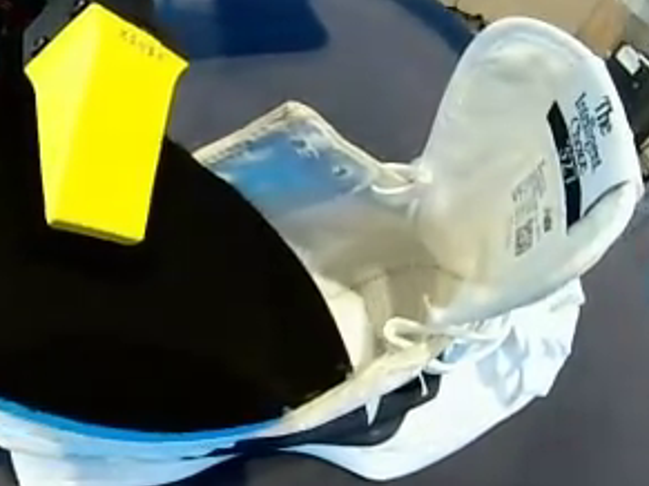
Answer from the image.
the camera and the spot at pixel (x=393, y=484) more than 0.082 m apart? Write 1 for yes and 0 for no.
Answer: 1
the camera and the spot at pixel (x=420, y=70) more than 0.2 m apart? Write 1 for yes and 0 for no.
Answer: 1
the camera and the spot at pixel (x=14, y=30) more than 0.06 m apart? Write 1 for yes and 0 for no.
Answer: 1
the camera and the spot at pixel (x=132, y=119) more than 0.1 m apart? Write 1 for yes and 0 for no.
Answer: 0
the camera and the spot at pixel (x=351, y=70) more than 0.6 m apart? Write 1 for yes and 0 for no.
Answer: 0
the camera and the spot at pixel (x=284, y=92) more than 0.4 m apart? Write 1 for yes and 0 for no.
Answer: 0
